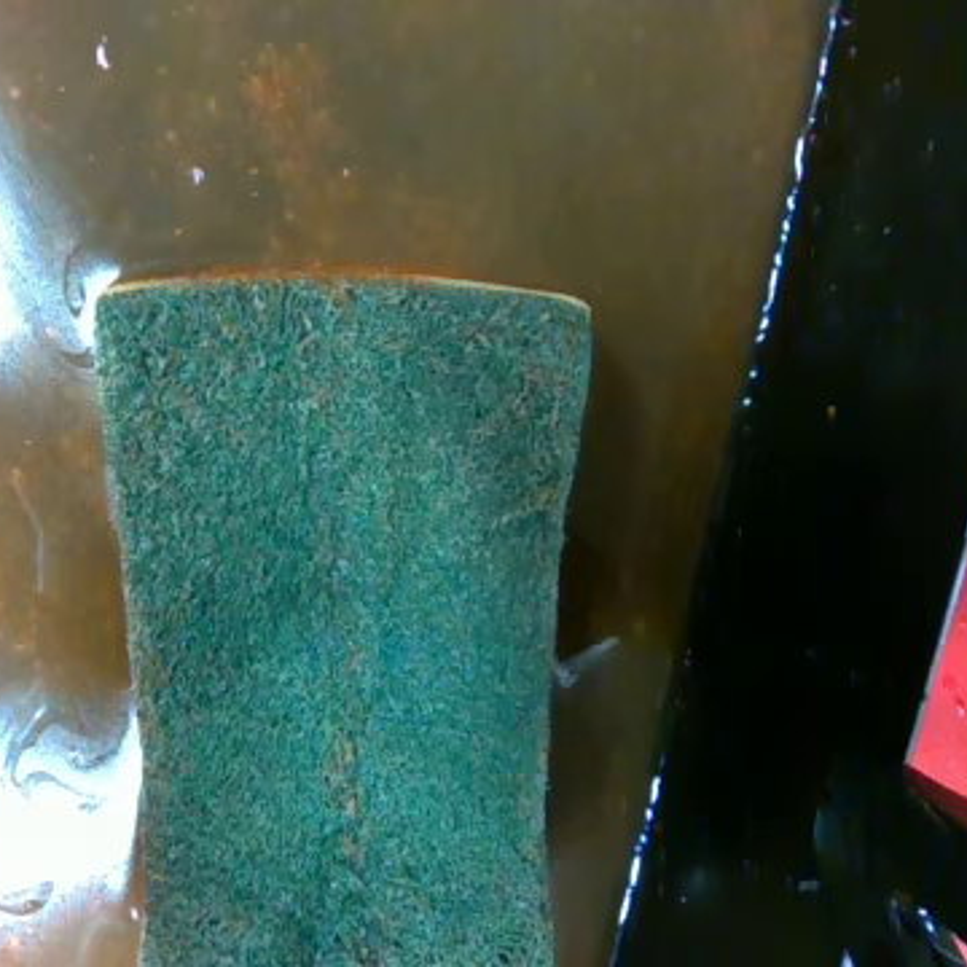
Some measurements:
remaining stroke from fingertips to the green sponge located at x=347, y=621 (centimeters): 1.0
